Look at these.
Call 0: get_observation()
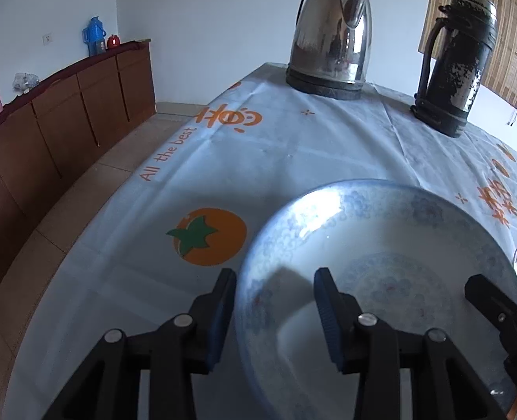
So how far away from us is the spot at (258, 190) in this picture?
About 20.8 cm from the camera.

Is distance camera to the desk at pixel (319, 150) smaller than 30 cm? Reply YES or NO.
YES.

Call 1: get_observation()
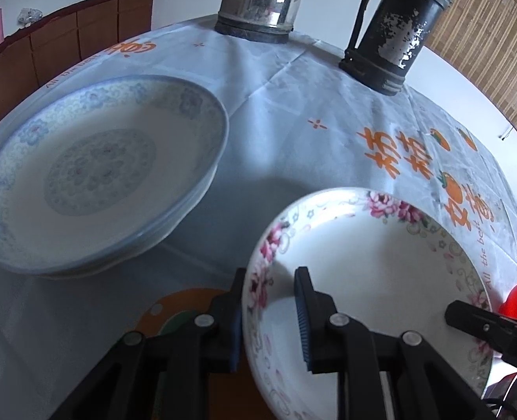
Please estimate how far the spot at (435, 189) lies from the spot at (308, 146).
17.2 cm or so.

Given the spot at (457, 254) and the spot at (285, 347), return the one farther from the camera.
It's the spot at (457, 254).

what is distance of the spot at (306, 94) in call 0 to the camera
38.6 cm.

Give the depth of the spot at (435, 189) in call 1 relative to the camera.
The spot at (435, 189) in call 1 sits about 23.3 cm away.

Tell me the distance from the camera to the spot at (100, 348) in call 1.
It's 9.1 cm away.

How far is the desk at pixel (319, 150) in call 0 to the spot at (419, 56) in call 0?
About 167.4 cm, straight-line.

